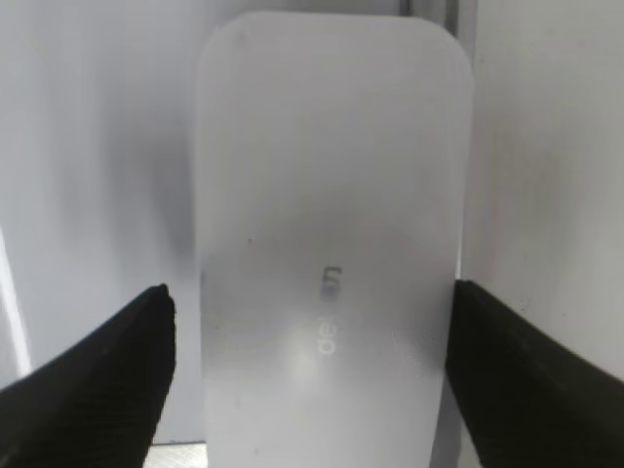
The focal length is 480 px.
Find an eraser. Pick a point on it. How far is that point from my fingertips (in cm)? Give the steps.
Where the fingertips would meet: at (309, 316), depth ≈ 12.1 cm
Eraser: at (331, 245), depth ≈ 11.3 cm
Ahead = object depth - fingertip depth = 11.3 - 12.1 = -0.8 cm
Right of the fingertips ≈ 0.5 cm
Down from the fingertips ≈ -1.8 cm
Straight-line distance = √(ahead² + right² + down²) = √((-0.8)² + 0.5² + (-1.8)²) = 2.0 cm
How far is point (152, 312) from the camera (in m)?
0.104
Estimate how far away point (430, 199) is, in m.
0.112
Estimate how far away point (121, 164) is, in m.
0.141
